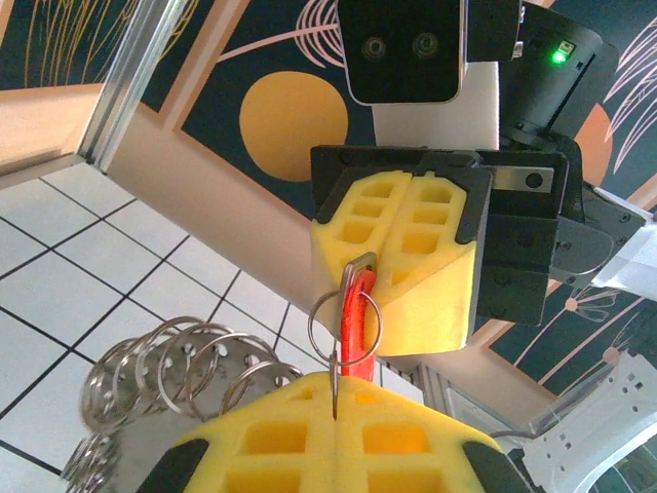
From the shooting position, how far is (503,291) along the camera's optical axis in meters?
0.163

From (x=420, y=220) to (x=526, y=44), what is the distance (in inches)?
5.07

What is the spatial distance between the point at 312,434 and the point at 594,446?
0.497 m

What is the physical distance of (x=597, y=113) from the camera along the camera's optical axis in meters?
0.608

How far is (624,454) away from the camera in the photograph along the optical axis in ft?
1.355

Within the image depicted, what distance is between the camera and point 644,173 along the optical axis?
0.638m

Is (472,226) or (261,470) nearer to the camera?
(261,470)

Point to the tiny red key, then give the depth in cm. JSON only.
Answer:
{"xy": [358, 319], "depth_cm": 10.0}

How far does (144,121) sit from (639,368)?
0.753m

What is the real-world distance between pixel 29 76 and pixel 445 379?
839 mm

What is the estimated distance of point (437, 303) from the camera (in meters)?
0.110

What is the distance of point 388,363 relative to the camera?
816 millimetres

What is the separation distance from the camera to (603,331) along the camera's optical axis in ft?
2.490

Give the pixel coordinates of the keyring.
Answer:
(196, 359)

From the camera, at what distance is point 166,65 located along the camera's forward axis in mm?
637

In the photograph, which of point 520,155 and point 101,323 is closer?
point 520,155

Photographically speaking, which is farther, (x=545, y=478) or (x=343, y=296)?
(x=545, y=478)

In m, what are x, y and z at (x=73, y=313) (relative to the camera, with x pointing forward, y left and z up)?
(0.428, 0.269, -0.069)

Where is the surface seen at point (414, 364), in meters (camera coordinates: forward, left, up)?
(0.831, -0.180, -0.236)
